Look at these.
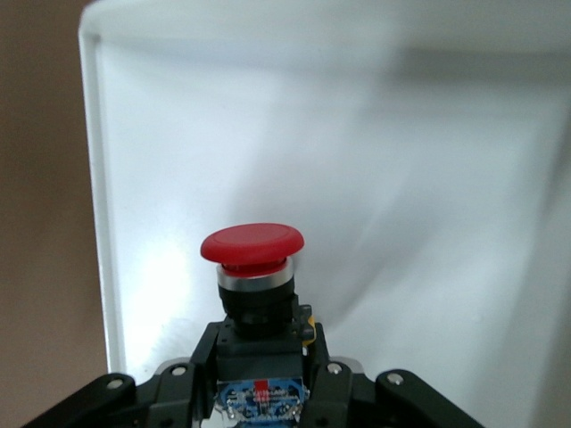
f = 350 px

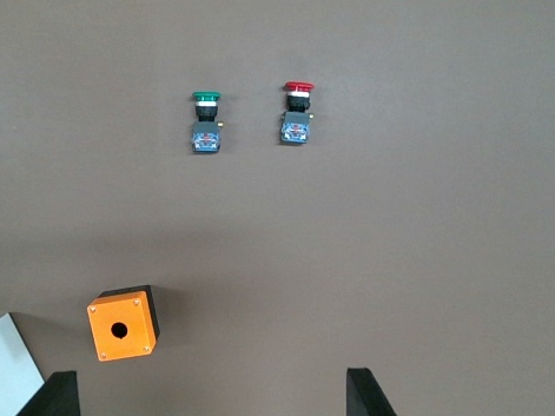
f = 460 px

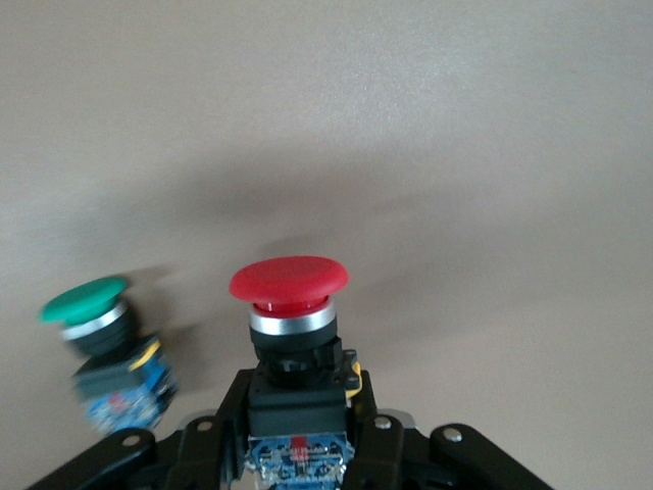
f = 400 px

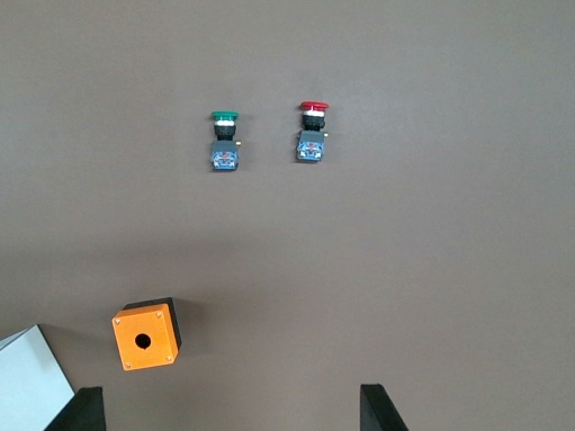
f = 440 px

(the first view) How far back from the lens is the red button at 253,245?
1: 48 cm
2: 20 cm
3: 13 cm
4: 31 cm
3: 13 cm
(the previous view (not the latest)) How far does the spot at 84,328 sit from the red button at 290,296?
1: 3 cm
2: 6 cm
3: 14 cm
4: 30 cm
3: 14 cm
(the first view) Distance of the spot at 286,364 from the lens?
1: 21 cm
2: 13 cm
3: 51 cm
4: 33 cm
2: 13 cm
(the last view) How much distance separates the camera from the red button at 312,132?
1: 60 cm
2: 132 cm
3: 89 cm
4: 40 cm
1: 60 cm
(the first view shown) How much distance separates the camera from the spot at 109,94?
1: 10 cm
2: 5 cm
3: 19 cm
3: 19 cm
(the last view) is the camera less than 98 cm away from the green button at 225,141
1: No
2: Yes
2: Yes
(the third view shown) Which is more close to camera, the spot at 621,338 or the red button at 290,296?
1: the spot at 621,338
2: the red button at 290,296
2: the red button at 290,296
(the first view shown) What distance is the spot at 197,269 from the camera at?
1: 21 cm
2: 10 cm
1: 21 cm
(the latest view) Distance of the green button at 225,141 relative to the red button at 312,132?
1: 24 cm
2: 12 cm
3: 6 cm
2: 12 cm
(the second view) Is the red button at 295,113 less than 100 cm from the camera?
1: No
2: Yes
2: Yes
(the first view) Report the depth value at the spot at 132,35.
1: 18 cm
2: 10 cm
1: 18 cm
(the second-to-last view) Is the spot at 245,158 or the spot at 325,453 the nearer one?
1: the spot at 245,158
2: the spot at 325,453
2: the spot at 325,453
